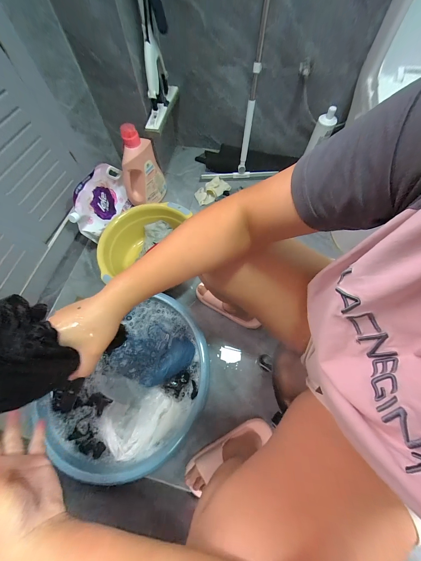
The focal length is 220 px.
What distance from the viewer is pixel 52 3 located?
0.672m

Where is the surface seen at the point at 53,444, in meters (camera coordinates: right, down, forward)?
(-0.384, 0.402, 0.526)

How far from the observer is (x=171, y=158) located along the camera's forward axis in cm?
107.6

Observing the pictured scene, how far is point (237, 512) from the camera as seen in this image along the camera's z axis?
0.254 meters

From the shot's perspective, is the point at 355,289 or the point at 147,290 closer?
the point at 355,289

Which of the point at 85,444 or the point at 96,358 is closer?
the point at 96,358

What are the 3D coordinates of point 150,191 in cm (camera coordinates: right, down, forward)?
(-27.3, -40.6, 98.6)

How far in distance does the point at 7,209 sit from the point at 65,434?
2.240 feet

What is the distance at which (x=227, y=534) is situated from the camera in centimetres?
23.7

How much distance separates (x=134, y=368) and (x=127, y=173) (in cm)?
74.2

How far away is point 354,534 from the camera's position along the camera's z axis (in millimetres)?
230

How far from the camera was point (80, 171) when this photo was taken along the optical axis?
0.844m

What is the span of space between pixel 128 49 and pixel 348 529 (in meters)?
1.257

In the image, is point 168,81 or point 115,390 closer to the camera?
point 115,390

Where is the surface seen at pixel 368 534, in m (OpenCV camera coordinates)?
(0.168, 0.270, 0.229)

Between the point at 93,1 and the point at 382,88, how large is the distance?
91.4 centimetres

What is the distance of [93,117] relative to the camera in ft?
2.952

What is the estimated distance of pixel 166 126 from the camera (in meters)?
1.047

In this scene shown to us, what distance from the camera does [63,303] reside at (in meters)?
0.865

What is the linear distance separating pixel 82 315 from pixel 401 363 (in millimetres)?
359

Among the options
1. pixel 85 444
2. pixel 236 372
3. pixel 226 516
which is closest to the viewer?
pixel 226 516

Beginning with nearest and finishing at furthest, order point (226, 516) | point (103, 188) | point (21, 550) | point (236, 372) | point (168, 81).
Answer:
point (21, 550) → point (226, 516) → point (236, 372) → point (103, 188) → point (168, 81)

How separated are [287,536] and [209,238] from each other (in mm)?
348
